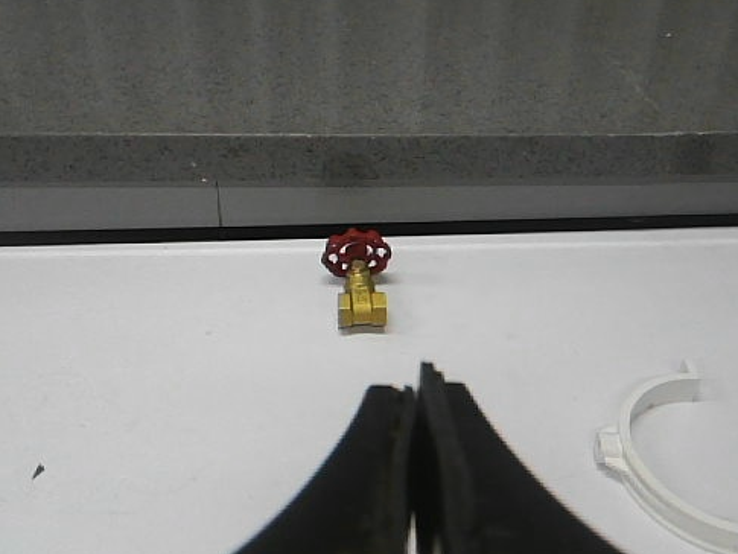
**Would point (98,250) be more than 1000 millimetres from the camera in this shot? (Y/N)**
N

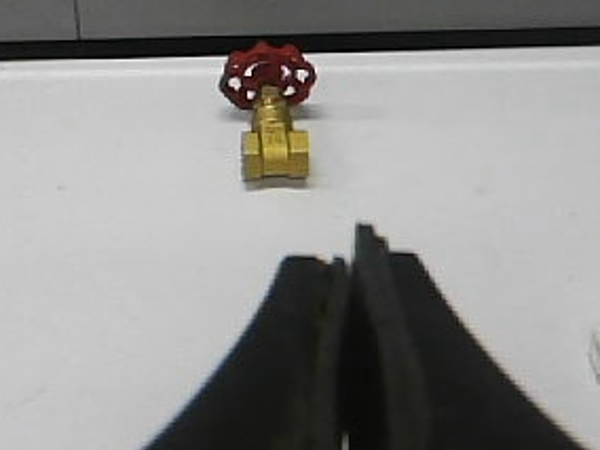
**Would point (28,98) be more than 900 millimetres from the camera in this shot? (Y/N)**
N

